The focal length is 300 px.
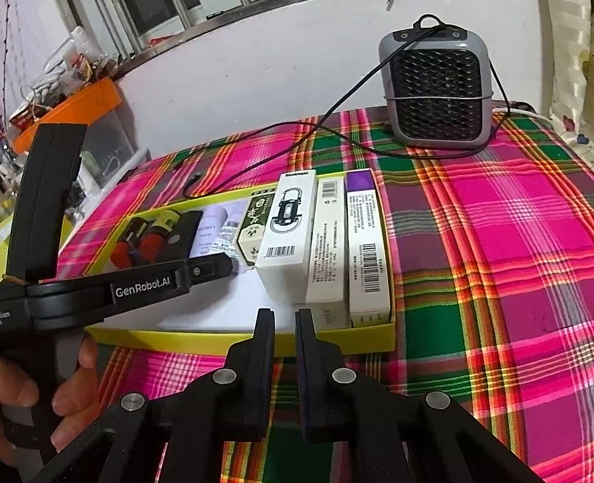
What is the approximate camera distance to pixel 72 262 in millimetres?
356

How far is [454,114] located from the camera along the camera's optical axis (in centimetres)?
25.9

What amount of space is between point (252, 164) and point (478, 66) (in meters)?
0.30

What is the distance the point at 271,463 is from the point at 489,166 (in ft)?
1.04

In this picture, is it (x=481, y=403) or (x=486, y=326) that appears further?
(x=486, y=326)

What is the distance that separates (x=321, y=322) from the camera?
0.557ft

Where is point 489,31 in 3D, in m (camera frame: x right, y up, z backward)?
(0.425, 0.452, -0.430)

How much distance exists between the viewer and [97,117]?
1.628ft

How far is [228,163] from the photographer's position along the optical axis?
1.359 feet

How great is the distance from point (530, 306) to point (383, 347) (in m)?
0.11

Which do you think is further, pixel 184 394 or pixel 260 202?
pixel 260 202

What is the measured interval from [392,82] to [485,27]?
45.7cm

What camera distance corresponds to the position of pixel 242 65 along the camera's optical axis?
0.56m

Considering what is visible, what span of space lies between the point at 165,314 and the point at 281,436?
14.4 centimetres

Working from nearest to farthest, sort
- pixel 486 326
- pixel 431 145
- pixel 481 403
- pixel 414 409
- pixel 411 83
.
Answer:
pixel 414 409 → pixel 481 403 → pixel 486 326 → pixel 411 83 → pixel 431 145

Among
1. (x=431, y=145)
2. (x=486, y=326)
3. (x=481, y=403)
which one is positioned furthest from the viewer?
(x=431, y=145)

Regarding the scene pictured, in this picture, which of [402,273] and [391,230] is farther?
[391,230]

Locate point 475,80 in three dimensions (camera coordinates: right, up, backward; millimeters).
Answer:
(176, 157, -225)

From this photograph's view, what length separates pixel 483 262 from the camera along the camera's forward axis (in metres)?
0.19

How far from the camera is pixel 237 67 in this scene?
22.08 inches

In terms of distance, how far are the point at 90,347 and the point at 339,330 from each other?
0.446 feet

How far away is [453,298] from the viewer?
0.18m

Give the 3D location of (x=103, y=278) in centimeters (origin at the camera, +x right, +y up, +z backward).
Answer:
(-8.1, -1.6, -10.7)
